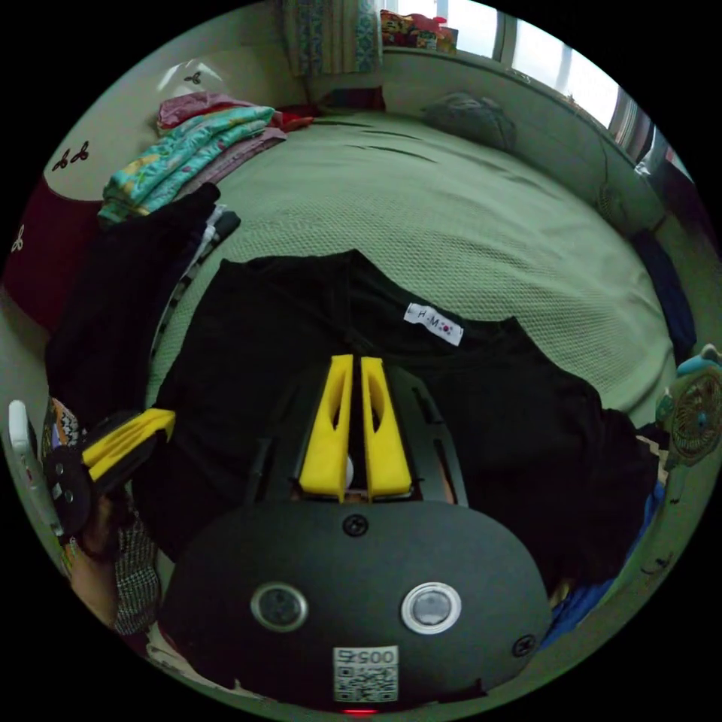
I'm trying to tell which is farther from the camera, the black t-shirt at (286, 331) or the textured green bedspread at (450, 218). Answer: the textured green bedspread
Work out how far the spot at pixel (299, 291) is from the camera's viewpoint. Answer: 0.297 metres
Length of the straight line joining the black t-shirt at (286, 331) and the spot at pixel (207, 292)? Answer: 0.169 metres
0.7 metres — is the spot at pixel (359, 288) closer than that to the camera? (Y/N) Answer: Y
What's the depth of the spot at pixel (324, 232) in this frame? Answer: 0.355 metres
Who's farther from the camera here, the spot at pixel (246, 374) or the spot at pixel (208, 249)? Answer: the spot at pixel (208, 249)
how far is it the spot at pixel (295, 280) to the textured green bedspread at (450, 218) Answer: 0.364 metres
Say the depth of the spot at pixel (207, 292). Answer: 0.285 metres
